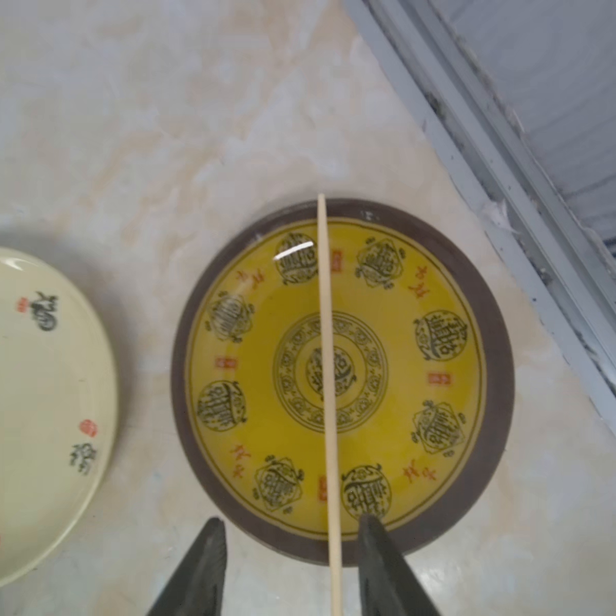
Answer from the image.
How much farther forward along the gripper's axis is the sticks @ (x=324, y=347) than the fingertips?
6.7 centimetres
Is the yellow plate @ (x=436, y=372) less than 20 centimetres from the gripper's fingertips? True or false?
true
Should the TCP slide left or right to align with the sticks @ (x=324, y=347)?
right
